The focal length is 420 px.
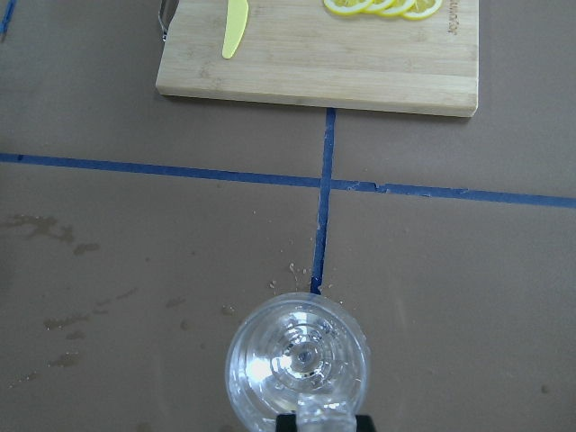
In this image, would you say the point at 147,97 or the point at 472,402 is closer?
the point at 472,402

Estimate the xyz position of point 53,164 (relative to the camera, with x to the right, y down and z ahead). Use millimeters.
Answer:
(-251, -54, 443)

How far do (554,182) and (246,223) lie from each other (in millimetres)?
299

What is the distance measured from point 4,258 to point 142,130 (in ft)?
0.620

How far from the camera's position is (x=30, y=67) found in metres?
0.478

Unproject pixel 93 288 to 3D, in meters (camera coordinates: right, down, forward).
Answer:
(-0.190, 0.072, 0.404)

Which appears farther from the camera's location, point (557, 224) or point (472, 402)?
point (557, 224)

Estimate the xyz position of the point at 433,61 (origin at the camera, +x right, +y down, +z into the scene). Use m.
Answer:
(0.146, -0.155, 0.421)

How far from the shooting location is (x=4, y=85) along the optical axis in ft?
1.558

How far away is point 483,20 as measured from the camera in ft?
1.472

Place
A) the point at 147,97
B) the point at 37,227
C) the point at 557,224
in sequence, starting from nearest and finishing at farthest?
the point at 557,224 < the point at 37,227 < the point at 147,97

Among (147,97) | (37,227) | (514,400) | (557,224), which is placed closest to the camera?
(514,400)

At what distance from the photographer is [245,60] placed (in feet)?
1.436

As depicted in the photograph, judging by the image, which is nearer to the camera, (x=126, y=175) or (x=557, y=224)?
(x=557, y=224)

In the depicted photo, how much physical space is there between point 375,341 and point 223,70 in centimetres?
30.9

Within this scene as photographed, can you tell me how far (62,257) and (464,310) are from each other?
38.8cm

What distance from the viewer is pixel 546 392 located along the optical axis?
0.351 m

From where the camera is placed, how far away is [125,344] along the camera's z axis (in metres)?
0.388

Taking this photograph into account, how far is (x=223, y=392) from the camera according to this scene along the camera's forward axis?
0.370m

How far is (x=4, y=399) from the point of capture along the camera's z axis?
0.383 meters

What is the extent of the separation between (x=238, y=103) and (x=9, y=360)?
336 mm

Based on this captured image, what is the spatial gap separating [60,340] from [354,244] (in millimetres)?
293

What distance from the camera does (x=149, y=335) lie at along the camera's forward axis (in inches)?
15.28
